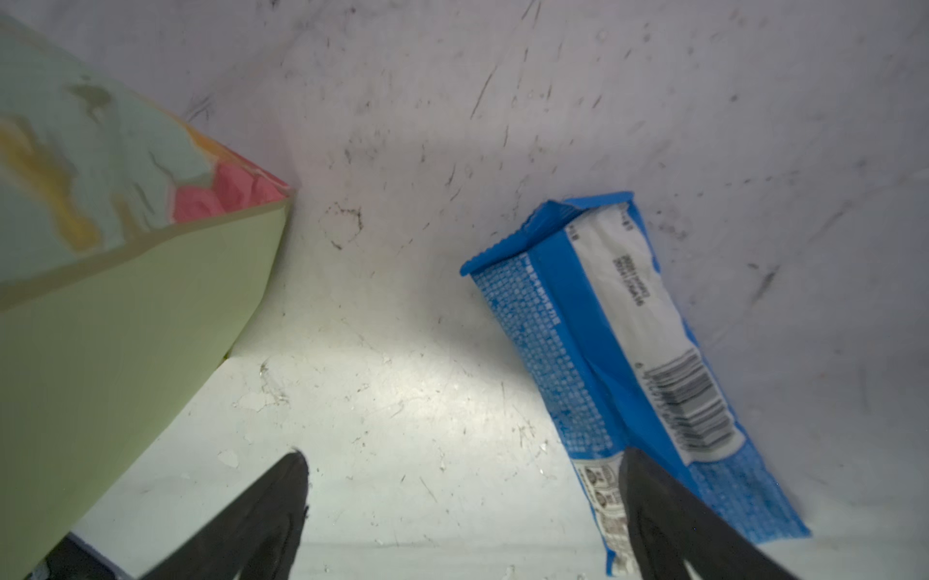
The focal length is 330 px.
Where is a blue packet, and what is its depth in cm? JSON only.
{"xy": [593, 322], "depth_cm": 11.0}
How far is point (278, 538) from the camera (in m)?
0.083
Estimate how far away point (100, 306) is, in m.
0.079
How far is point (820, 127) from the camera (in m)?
0.098
